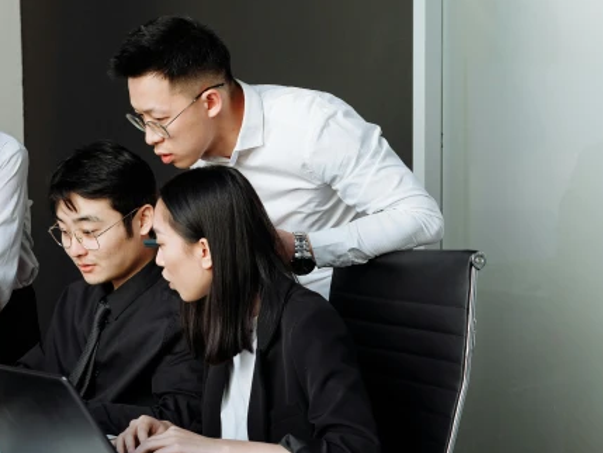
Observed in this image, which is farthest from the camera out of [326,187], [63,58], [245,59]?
[63,58]

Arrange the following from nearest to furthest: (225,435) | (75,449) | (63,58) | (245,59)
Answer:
(75,449), (225,435), (245,59), (63,58)

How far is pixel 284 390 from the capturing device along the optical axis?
7.25 ft

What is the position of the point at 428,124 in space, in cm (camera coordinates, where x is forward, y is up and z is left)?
(336, 26, -33)

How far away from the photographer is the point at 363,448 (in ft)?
6.64

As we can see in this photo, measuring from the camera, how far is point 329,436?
2.03m

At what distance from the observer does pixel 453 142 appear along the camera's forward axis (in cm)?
335

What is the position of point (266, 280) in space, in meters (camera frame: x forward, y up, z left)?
(2.22, -0.09, 0.06)

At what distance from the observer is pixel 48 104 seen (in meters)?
4.77

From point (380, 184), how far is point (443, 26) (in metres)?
0.87

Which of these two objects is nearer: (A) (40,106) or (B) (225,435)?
(B) (225,435)

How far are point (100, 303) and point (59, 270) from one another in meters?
2.04

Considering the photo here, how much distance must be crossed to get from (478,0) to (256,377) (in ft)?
4.64

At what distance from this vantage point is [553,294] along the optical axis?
10.2 feet

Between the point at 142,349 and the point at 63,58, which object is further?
the point at 63,58

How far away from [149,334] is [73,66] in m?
2.13

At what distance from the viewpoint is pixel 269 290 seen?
87.4 inches

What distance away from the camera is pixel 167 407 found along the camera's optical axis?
8.47ft

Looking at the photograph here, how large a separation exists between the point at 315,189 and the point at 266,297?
582 mm

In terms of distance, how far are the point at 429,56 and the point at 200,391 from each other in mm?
1191

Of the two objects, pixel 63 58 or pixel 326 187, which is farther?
pixel 63 58

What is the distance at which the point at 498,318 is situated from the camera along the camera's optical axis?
3231mm

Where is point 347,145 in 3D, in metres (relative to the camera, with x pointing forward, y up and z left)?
(2.65, 0.16, -0.09)
